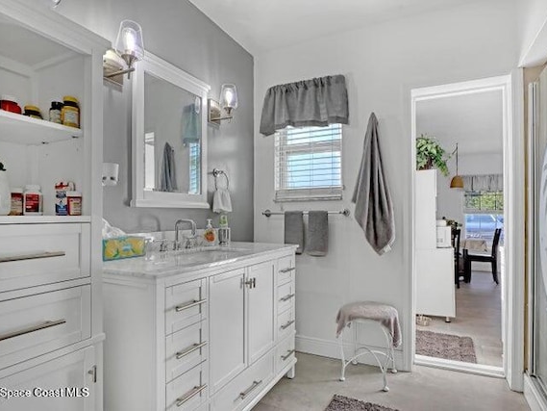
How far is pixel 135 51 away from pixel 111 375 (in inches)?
61.5

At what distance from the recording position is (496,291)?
5.59 meters

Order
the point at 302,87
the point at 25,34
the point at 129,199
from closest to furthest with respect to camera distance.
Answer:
the point at 25,34, the point at 129,199, the point at 302,87

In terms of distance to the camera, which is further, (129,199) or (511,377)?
(511,377)

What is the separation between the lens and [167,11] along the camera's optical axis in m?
2.31

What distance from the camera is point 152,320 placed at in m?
1.34

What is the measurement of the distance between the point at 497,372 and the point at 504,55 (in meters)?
2.31

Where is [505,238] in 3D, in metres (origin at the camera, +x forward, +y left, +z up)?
(2.59, -1.68, -0.24)

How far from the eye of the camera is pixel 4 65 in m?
1.27

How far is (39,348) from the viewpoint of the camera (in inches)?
43.8

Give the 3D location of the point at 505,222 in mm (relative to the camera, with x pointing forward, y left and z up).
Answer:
(2616, -1696, -127)

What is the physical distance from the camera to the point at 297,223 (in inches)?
119

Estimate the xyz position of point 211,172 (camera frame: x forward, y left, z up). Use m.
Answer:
(2.70, 0.48, 0.25)

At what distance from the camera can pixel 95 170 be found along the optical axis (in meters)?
1.29

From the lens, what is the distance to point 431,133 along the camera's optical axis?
6.05 m

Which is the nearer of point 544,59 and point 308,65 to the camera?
point 544,59

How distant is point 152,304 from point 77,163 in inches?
23.5

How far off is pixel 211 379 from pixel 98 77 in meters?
1.40

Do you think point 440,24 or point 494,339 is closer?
point 440,24

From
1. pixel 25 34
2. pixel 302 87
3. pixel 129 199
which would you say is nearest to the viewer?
pixel 25 34

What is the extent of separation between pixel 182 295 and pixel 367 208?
1695mm

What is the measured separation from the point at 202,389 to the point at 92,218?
0.91 m

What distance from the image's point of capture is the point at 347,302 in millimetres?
2929
